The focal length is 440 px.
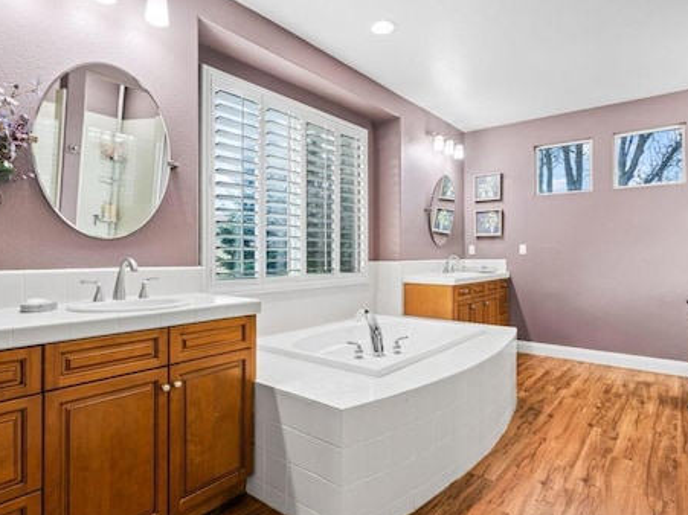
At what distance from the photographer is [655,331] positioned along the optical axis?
13.8ft

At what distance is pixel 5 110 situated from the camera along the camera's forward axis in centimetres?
165

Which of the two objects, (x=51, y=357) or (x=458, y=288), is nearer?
(x=51, y=357)

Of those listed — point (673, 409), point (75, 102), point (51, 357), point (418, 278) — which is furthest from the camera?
point (418, 278)

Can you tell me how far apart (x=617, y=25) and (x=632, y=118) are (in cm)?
175

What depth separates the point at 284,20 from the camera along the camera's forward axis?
9.11 feet

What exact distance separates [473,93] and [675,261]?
2416mm

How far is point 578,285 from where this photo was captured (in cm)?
462

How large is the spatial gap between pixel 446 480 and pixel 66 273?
197 centimetres

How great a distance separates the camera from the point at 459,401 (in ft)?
7.29

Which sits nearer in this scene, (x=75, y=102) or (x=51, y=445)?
(x=51, y=445)

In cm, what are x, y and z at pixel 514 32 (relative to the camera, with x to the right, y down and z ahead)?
(116, -154, 297)

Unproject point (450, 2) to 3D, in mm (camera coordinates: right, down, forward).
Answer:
(639, -1536, 2602)

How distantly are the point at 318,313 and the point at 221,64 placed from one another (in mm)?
1955

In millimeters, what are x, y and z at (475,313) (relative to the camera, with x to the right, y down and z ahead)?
(1252, 530, 4234)

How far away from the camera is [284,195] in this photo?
10.5 ft

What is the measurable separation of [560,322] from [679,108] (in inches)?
90.5

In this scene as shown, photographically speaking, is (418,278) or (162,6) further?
(418,278)

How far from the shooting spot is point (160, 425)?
164cm

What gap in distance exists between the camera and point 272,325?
3149 millimetres

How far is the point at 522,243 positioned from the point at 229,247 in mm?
3509

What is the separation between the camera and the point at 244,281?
2902mm

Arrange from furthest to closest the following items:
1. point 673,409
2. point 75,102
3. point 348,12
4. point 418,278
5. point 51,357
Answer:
1. point 418,278
2. point 673,409
3. point 348,12
4. point 75,102
5. point 51,357
